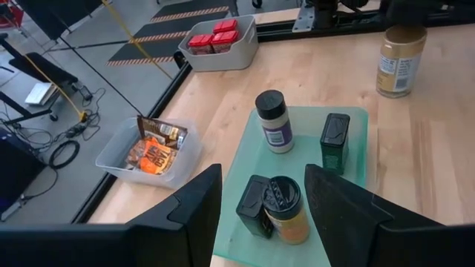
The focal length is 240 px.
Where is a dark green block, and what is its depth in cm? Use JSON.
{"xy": [335, 137], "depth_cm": 32.3}
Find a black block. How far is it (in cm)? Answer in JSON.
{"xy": [252, 208], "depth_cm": 29.2}
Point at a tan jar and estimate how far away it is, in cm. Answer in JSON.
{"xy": [401, 48], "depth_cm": 36.9}
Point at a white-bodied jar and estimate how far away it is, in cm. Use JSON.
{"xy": [273, 122], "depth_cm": 37.1}
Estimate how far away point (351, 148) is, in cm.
39.3
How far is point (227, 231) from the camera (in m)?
0.367
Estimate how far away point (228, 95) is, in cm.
58.5
